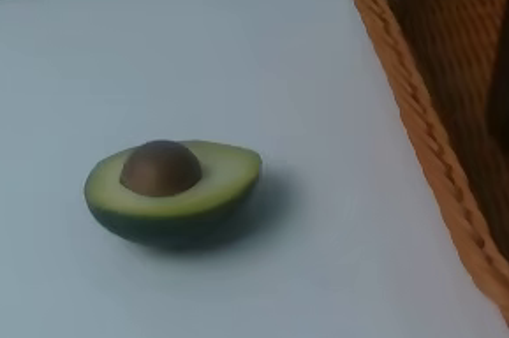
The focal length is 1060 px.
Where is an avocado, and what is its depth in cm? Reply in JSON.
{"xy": [159, 192], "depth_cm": 50.3}
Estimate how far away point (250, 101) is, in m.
0.594
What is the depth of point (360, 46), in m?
0.616
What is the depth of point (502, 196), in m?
0.518
